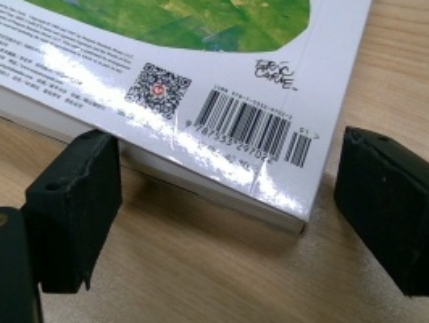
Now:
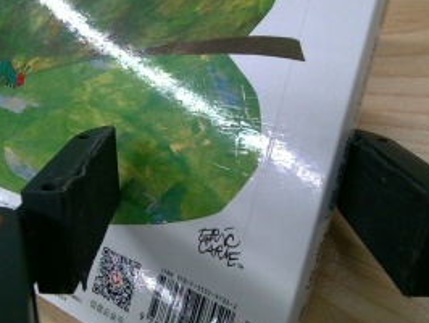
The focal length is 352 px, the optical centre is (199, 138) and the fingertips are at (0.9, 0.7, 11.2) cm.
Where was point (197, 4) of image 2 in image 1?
out of view
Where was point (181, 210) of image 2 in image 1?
[239, 44]
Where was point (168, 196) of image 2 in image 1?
[226, 33]
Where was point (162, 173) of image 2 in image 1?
[221, 17]
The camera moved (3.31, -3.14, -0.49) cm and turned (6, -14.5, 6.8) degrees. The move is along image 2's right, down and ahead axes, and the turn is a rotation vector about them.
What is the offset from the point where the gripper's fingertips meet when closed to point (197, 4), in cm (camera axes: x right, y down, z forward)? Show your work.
In image 1: out of view, so can't triangulate
Depth by eye ≈ 9.1 cm
Right of the camera = (x − centre x) × depth ÷ focal length = (197 − 199) × 9.1 ÷ 352 = -0.1 cm
Down from the camera = (y − centre y) × depth ÷ focal length = (4 − 138) × 9.1 ÷ 352 = -3.5 cm
Offset = (right, down, depth) − fingertips = (-0.1, -3.5, 9.1) − (0.9, 0.7, 11.2) = (-1.0, -4.2, -2.1) cm
If I closed now, would that point be between the fingertips? no
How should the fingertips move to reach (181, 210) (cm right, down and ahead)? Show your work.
In image 1: (239, 44)
Lens distortion: small
Corrected for the turn = (239, 44) rotated by (-6, 14.5, -6.8) degrees = (322, 69)
Shift in x = 322 − 181 = 141 px
Pixels from centre = 322 − 199 = 123 px
Depth = (focal length × move right − pixels from centre × move ahead) ÷ shift = (352 × 3.31 − 123 × (-0.49)) ÷ 141 = (1165.12 − (-60.27)) ÷ 141 = 1225.39 ÷ 141 = 8.7 cm
Right of the camera = (x − centre x) × depth ÷ focal length = (181 − 199) × 8.7 ÷ 352 = -0.4 cm
Down from the camera = (y − centre y) × depth ÷ focal length = (210 − 138) × 8.7 ÷ 352 = 1.8 cm
Offset = (right, down, depth) − fingertips = (-0.4, 1.8, 8.7) − (0.9, 0.7, 11.2) = (-1.3, 1.1, -2.5) cm
If I closed now, would that point be between the fingertips? maybe
